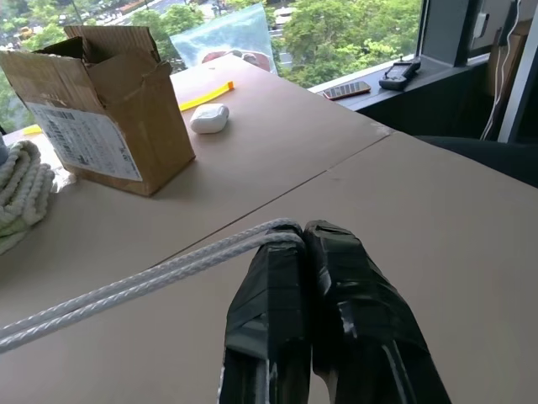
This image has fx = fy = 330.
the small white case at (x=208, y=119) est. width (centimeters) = 4.9
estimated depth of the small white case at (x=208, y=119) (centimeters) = 42.2
